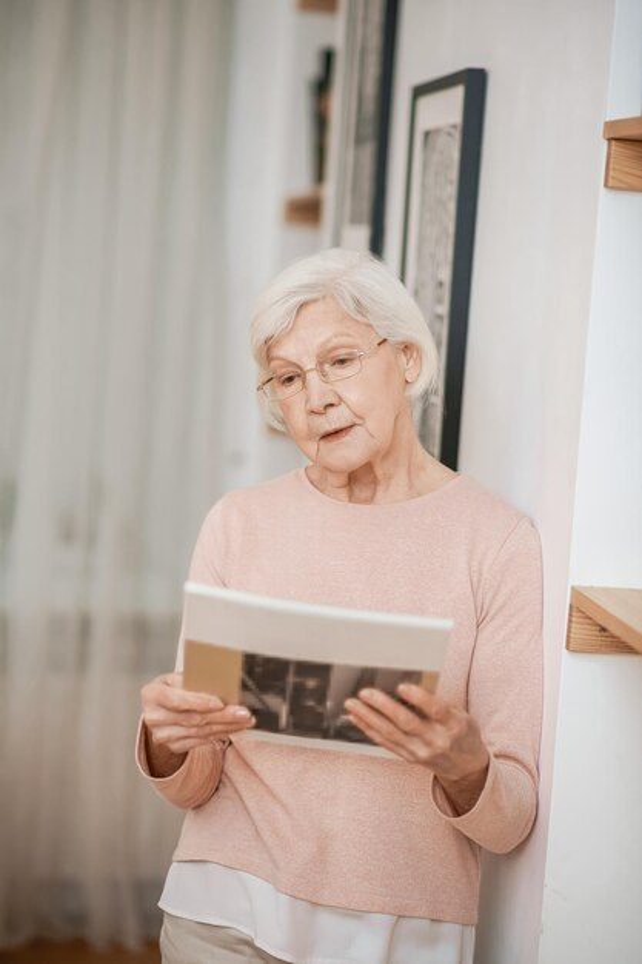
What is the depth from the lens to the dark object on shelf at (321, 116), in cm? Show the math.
Edges: (325, 47), (314, 184)
Actual span parallel to the image plane ~ 34.2 cm
Span in the image = sqrt((325 - 314)**2 + (184 - 47)**2) = 137 px
Focal length ~ 1230 px
Distance from the camera = focal length * actual span / span in the image = 1230 * 34.2 / 137 = 307.1 cm
